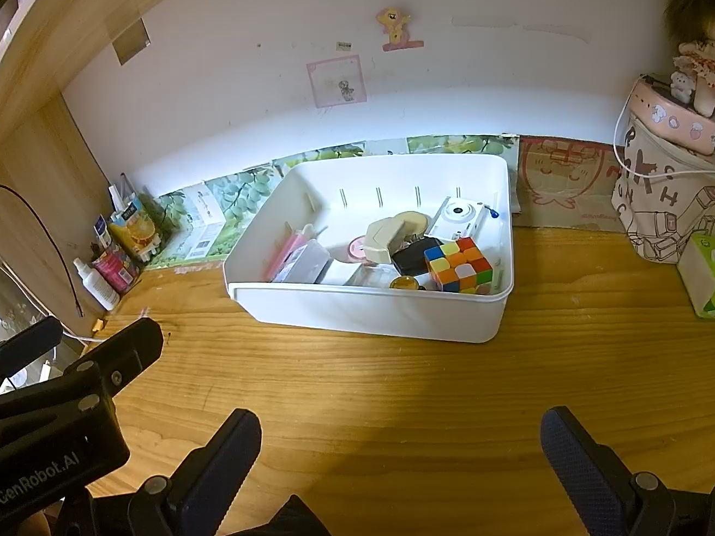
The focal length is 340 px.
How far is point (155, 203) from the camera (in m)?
0.527
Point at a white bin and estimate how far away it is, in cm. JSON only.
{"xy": [341, 197], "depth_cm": 49.8}
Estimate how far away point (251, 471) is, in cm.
28.9
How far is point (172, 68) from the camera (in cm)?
31.2
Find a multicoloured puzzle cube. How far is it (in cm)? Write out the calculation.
Pixel: (458, 266)
Edge pixels: (432, 279), (487, 261)
Apparent size = √((487 − 432)² + (279 − 261)²) = 58 px
Actual size ≈ 5.8 cm
Depth = focal length × actual size / apparent size = 340 × 5.8 / 58 = 34.0 cm
